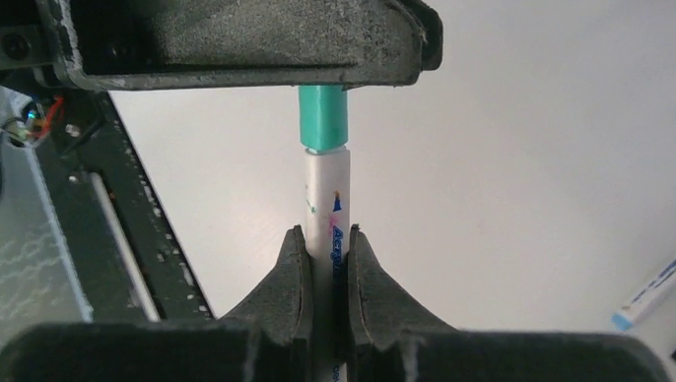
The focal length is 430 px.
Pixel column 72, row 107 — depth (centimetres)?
I'd say 48.9 cm.
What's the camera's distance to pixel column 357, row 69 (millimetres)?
Its depth is about 93 mm.
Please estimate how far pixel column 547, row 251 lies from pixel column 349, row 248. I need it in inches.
About 9.1 in apart.
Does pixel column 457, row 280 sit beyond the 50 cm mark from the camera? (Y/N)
N
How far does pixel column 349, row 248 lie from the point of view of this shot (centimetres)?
Depth: 11.6 cm.
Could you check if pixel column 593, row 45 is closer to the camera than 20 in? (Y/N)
Y
